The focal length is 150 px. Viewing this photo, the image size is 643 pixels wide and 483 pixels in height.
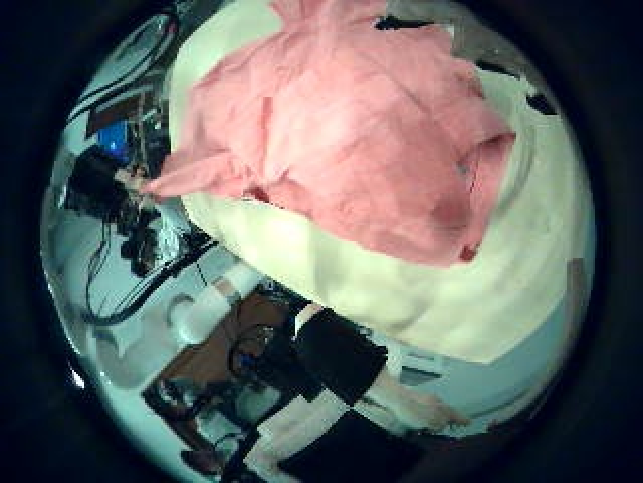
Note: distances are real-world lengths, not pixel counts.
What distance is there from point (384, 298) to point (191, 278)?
218.9cm

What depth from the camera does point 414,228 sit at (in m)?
0.10

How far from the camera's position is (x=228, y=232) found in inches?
15.59

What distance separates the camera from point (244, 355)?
0.971ft

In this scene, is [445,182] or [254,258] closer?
[445,182]

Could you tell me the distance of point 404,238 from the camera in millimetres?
110

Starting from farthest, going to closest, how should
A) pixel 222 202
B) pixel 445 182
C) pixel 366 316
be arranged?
pixel 222 202 > pixel 366 316 > pixel 445 182

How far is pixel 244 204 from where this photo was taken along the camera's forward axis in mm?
295

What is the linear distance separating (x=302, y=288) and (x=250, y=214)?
205mm

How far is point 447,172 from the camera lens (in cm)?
7.3

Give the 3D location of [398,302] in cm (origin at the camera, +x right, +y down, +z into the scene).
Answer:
(14.0, 11.1, 22.7)

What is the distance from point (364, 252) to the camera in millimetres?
213

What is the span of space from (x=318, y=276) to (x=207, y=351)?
66.02 inches

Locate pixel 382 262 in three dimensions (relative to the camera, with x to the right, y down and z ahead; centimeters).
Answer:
(9.5, 3.6, 20.6)

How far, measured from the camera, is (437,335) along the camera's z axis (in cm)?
21.6

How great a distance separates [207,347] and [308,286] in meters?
1.62

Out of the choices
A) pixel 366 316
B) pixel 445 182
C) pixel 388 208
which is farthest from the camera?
pixel 366 316

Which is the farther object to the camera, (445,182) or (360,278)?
(360,278)

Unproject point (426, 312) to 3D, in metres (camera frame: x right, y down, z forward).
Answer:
(0.190, 0.130, 0.207)

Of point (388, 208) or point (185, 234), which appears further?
point (185, 234)

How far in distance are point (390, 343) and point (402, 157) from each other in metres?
0.38

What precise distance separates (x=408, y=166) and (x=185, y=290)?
7.317 feet

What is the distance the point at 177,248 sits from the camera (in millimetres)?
1047
